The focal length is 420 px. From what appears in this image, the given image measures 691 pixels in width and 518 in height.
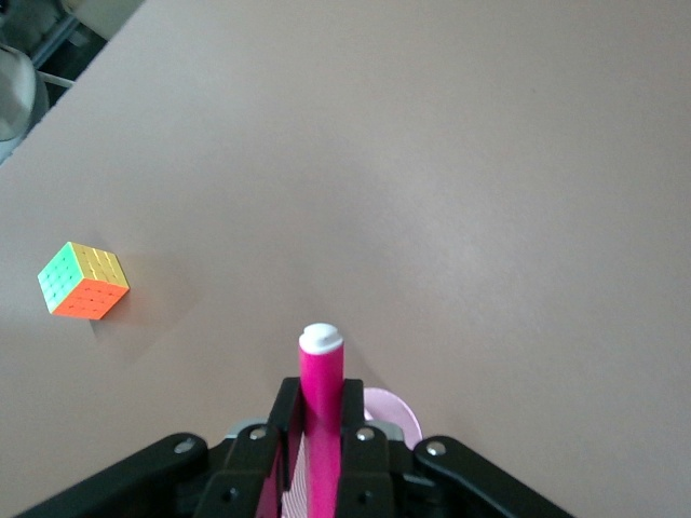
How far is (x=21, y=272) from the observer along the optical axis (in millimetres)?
596

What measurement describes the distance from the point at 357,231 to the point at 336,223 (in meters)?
0.025

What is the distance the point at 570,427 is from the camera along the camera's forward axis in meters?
0.287

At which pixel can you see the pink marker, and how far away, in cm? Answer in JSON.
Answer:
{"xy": [322, 377], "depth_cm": 13.9}

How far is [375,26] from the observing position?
439 millimetres

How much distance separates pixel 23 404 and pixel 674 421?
67.8 cm

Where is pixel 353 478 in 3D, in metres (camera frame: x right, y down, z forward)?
(0.001, 0.047, 0.092)

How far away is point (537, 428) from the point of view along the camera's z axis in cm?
29.5

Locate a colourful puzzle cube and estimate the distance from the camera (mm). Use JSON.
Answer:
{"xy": [82, 280], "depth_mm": 446}

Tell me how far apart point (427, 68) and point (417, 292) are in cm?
21.9

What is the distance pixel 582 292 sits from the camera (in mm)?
303

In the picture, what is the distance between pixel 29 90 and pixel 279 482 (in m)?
1.749

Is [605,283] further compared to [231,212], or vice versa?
[231,212]

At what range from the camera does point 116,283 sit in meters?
0.483

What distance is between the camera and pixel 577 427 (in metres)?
0.285

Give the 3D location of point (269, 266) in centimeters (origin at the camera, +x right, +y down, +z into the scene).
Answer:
(-8.0, 0.3, 42.3)

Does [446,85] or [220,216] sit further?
[220,216]

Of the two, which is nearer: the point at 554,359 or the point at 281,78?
the point at 554,359

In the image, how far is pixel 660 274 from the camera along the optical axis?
28.6 centimetres
